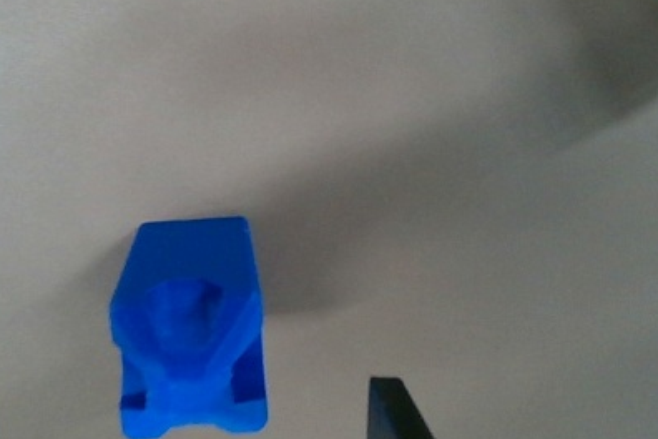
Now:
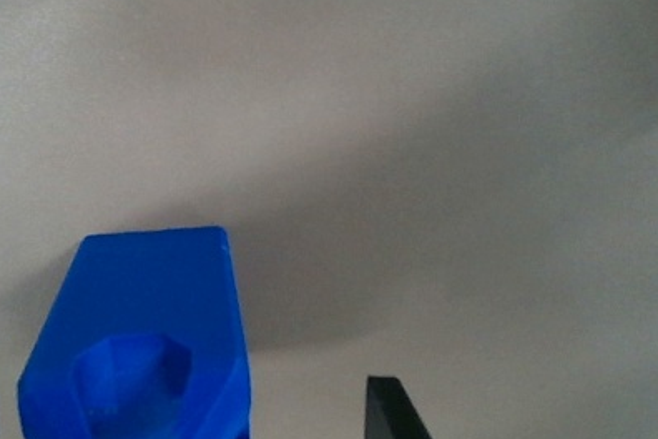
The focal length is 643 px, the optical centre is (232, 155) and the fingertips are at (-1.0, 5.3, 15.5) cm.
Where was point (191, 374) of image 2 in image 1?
[222, 301]
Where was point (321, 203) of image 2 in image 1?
[319, 199]
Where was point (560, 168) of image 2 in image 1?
[504, 173]
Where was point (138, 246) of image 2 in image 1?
[182, 229]
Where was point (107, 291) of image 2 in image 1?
[162, 256]
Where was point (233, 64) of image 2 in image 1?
[252, 94]
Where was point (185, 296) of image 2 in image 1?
[217, 259]
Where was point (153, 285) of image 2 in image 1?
[195, 252]
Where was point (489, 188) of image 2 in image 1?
[449, 188]
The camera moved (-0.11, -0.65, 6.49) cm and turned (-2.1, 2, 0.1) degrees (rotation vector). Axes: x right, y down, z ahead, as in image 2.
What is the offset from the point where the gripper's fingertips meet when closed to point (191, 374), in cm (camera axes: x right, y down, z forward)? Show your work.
Same point in image 1: (222, 301)
Lens distortion: small
With the camera's turn undone = (222, 301) rotated by (2.1, -2, -0.1) degrees = (200, 277)
Disparity in y = 277 - 374 = -97 px
Pixels from centre = 277 - 155 = 122 px
Depth = (focal length × move down - pixels from centre × move ahead) / disparity = (643 × (-0.65) - 122 × 6.49) / (-97) = (-417.95 - 791.78) / (-97) = -1209.73 / (-97) = 12.5 cm
Right of the camera = (x - centre x) × depth / focal length = (191 - 232) × 12.5 / 643 = -0.8 cm
Down from the camera = (y - centre y) × depth / focal length = (374 - 155) × 12.5 / 643 = 4.3 cm
Offset = (right, down, depth) - fingertips = (-0.8, 4.3, 12.5) - (-1.0, 5.3, 15.5) = (0.2, -1.0, -3.0) cm
Would the fingertips close on that exact spot? maybe
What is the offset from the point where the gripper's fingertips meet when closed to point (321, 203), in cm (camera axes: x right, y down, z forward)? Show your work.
Same point in image 1: (319, 199)
Lens distortion: small
With the camera's turn undone = (319, 199) rotated by (2.1, -2, -0.1) degrees = (296, 175)
Disparity in y = 175 - 203 = -28 px
Pixels from centre = 175 - 155 = 20 px
Depth = (focal length × move down - pixels from centre × move ahead) / disparity = (643 × (-0.65) - 20 × 6.49) / (-28) = (-417.95 - 129.8) / (-28) = -547.75 / (-28) = 19.6 cm
Right of the camera = (x - centre x) × depth / focal length = (321 - 232) × 19.6 / 643 = 2.7 cm
Down from the camera = (y - centre y) × depth / focal length = (203 - 155) × 19.6 / 643 = 1.5 cm
Offset = (right, down, depth) - fingertips = (2.7, 1.5, 19.6) - (-1.0, 5.3, 15.5) = (3.7, -3.8, 4.1) cm
Would the fingertips close on that exact spot? no
